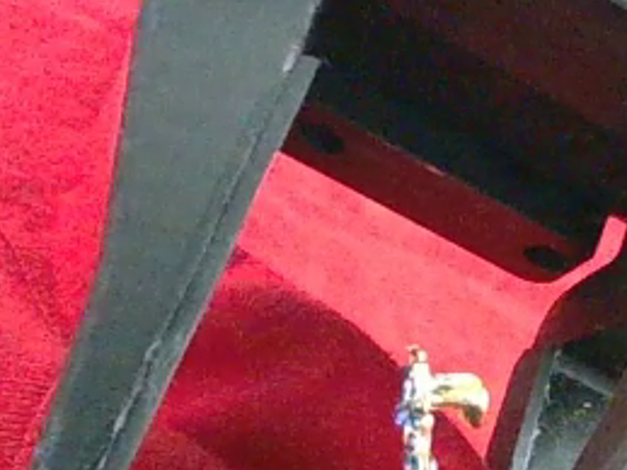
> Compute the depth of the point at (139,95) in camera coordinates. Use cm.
Looks like 9 cm.
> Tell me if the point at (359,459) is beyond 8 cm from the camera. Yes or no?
yes
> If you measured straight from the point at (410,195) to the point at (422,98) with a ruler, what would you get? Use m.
0.02 m or so.
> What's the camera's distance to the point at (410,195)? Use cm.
Roughly 14 cm from the viewpoint.
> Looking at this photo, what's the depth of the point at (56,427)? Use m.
The camera is 0.09 m from the point at (56,427).
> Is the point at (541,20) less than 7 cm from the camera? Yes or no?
no
